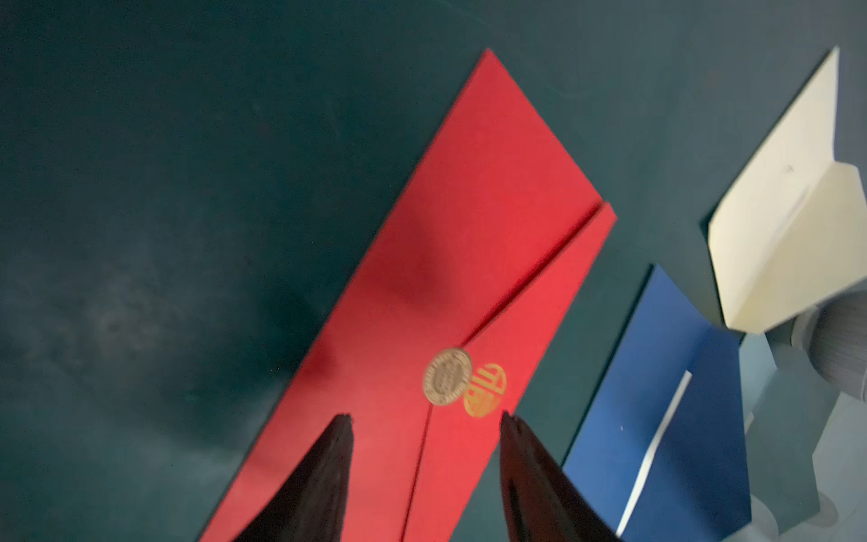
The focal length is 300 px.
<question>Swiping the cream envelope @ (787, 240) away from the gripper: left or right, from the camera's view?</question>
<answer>right</answer>
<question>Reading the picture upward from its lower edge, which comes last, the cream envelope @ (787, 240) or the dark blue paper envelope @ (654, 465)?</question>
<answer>the cream envelope</answer>
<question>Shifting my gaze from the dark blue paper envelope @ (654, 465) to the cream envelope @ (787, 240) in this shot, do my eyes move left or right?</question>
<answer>right</answer>
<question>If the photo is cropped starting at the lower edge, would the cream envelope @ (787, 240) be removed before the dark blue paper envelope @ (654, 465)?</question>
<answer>no</answer>
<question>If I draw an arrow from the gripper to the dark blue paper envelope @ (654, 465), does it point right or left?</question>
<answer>right</answer>
